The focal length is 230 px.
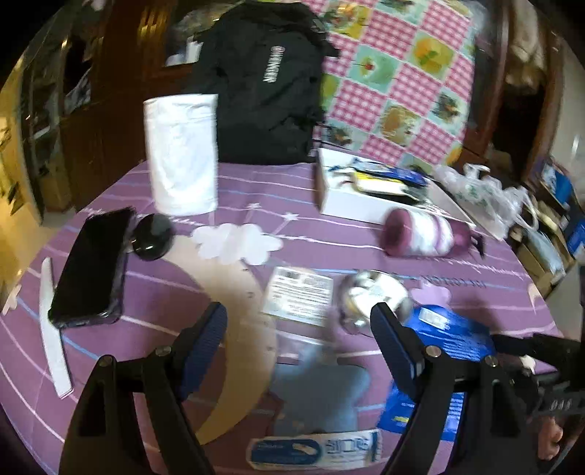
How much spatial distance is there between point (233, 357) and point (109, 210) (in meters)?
0.264

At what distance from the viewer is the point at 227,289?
0.574ft

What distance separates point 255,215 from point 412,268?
0.196m

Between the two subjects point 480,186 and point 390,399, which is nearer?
point 390,399

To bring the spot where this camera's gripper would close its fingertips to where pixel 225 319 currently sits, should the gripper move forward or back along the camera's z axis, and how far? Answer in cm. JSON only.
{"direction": "back", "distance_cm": 2.1}

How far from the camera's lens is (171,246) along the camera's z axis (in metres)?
0.198

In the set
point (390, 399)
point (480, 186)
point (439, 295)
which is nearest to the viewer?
point (390, 399)

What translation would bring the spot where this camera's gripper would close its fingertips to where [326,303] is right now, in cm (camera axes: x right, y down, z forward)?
(2.3, 1.2, 4.4)

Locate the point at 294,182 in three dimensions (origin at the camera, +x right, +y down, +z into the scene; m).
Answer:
(-0.005, -0.102, 0.351)

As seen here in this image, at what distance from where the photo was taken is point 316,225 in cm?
26.6

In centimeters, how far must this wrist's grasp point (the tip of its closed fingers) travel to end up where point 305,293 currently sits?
4.9

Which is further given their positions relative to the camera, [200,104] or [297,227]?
[297,227]

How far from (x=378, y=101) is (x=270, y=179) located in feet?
1.329

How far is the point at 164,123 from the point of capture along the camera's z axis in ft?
0.550

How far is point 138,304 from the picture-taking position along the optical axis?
14.3cm

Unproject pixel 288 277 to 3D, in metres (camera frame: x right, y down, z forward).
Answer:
(-0.008, 0.027, 0.190)

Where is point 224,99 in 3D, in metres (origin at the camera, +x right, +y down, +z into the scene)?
(-0.134, -0.267, 0.334)

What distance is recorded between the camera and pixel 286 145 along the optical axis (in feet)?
1.212

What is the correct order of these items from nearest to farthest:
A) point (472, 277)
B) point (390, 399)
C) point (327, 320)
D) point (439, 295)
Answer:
1. point (390, 399)
2. point (327, 320)
3. point (439, 295)
4. point (472, 277)

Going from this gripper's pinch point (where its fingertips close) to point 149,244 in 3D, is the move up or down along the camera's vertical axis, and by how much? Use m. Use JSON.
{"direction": "up", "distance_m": 0.035}

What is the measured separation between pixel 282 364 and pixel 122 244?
7.20 inches

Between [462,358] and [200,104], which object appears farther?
[200,104]

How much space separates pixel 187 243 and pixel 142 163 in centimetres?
28.8

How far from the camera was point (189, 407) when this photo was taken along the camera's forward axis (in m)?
0.098

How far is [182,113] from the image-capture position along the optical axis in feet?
0.551

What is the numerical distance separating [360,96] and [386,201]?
0.406m

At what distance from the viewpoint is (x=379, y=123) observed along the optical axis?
523mm
